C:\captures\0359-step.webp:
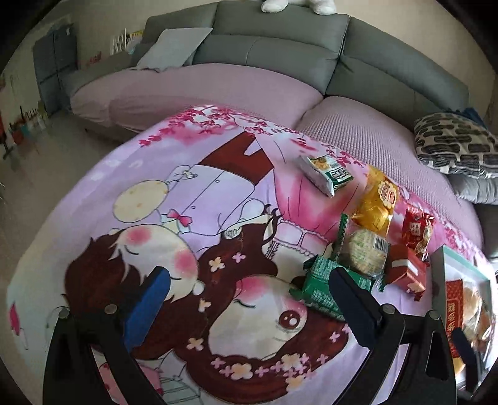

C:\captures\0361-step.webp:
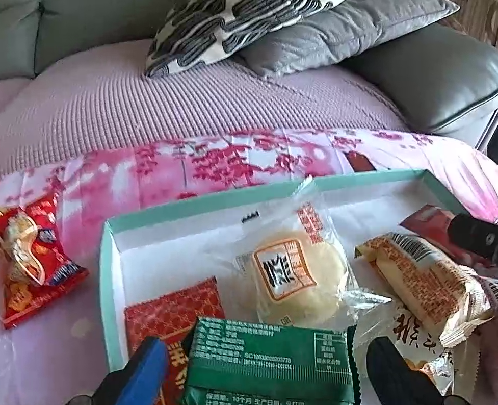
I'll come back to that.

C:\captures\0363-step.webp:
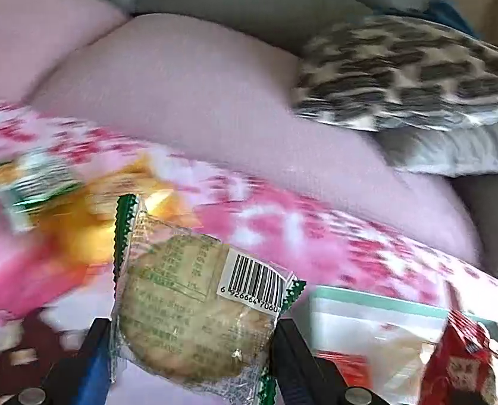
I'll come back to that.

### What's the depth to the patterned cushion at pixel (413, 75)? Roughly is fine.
Close to 48 centimetres.

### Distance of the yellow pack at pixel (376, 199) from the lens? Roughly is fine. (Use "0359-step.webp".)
Somewhere near 19 centimetres.

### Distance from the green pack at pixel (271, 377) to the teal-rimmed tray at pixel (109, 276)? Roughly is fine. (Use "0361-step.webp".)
Just about 11 centimetres.

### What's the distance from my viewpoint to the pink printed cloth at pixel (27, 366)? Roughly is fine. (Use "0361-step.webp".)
14 centimetres, roughly.

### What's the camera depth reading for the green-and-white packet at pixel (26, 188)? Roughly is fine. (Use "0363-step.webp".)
About 21 centimetres from the camera.

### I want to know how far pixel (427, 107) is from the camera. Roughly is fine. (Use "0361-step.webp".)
Estimated at 44 centimetres.

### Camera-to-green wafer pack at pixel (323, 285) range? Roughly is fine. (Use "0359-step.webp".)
14 centimetres or so.

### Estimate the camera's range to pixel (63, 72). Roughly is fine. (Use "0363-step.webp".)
About 43 centimetres.

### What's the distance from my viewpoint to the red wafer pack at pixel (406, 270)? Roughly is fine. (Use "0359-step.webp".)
It's roughly 14 centimetres from the lens.

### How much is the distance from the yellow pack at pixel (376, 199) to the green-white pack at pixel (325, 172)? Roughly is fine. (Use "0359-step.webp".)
Straight line: 8 centimetres.

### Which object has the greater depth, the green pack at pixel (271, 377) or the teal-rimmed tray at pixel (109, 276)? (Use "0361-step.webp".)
Probably the teal-rimmed tray.

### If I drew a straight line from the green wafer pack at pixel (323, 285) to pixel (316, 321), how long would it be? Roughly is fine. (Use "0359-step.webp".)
Just about 4 centimetres.

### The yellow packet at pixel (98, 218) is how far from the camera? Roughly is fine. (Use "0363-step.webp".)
21 centimetres or so.

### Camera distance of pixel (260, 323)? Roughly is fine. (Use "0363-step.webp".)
Approximately 11 centimetres.

